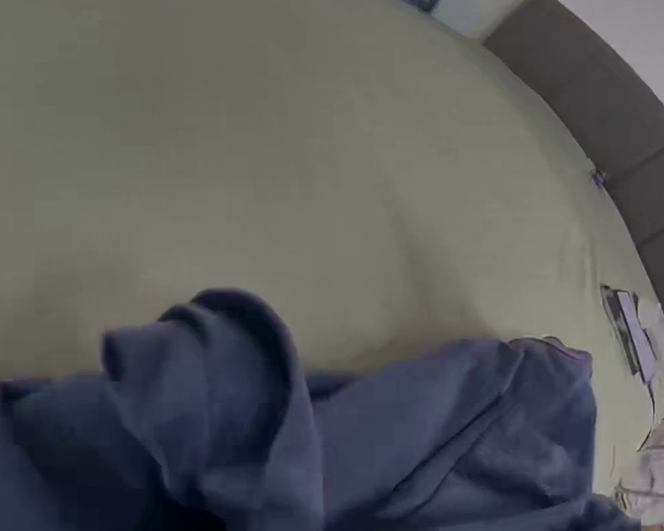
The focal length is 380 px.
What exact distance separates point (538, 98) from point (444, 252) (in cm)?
74.6

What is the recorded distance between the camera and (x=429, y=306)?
0.221m

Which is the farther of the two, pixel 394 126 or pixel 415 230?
pixel 394 126

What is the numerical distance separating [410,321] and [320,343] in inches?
2.46

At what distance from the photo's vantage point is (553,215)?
434 mm

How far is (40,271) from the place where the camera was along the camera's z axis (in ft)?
0.370

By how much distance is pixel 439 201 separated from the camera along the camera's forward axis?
0.919ft

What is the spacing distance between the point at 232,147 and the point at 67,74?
0.109 m

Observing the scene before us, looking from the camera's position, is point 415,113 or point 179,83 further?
point 415,113

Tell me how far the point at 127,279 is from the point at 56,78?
0.458 feet

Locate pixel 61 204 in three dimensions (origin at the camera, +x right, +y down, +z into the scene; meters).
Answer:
(-0.108, -0.032, 0.129)

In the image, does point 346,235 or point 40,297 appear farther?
point 346,235

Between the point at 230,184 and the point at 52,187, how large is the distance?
0.083 meters

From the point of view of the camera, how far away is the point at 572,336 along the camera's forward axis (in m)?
0.329

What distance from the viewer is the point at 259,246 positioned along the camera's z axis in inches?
6.74

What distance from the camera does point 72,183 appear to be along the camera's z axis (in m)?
0.136

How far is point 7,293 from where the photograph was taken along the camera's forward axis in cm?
10.3

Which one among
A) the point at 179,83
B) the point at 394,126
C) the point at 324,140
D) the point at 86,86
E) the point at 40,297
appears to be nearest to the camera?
the point at 40,297

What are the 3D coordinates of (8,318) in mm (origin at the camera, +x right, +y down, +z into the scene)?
(-113, 11, 100)

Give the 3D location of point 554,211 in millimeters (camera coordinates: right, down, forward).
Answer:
(289, -86, 447)

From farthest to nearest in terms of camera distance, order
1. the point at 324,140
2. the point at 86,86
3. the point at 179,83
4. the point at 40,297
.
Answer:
the point at 324,140 → the point at 179,83 → the point at 86,86 → the point at 40,297

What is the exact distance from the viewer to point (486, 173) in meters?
0.365

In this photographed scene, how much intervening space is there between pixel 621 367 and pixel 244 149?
493 mm
